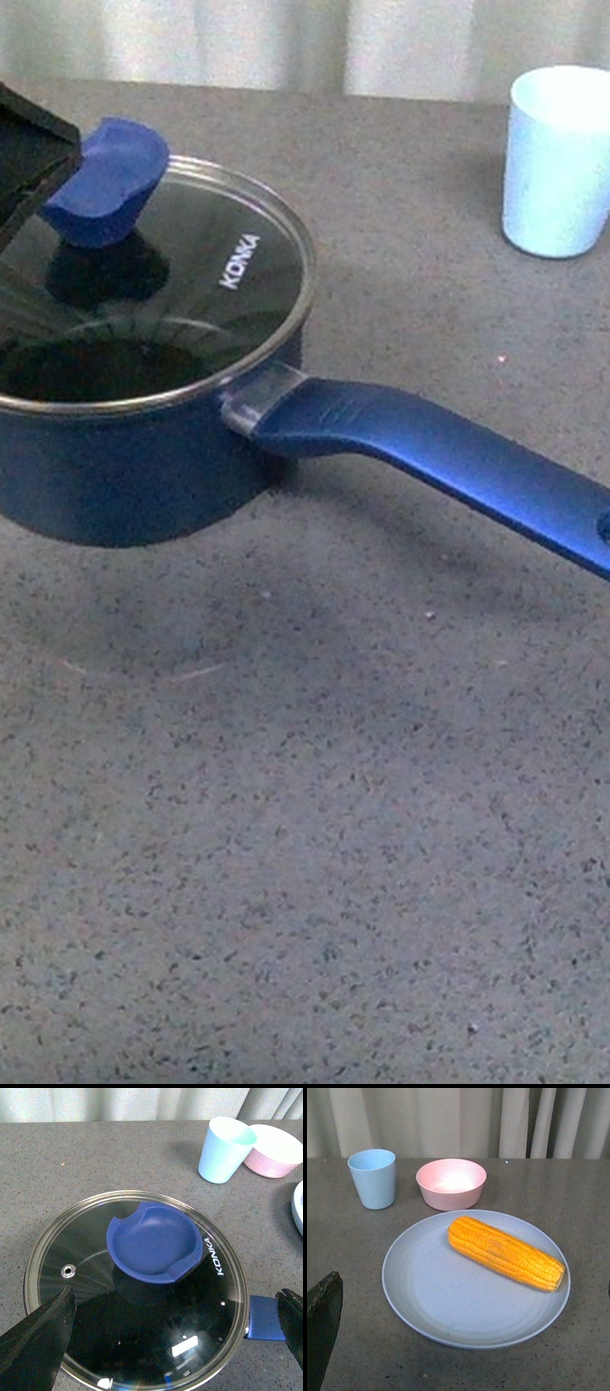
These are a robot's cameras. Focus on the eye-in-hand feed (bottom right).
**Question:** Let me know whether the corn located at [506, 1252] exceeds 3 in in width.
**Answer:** nope

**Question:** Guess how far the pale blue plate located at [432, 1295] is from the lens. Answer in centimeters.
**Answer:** Looks like 38.6 cm.

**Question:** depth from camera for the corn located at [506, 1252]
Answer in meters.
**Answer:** 0.388 m or so.

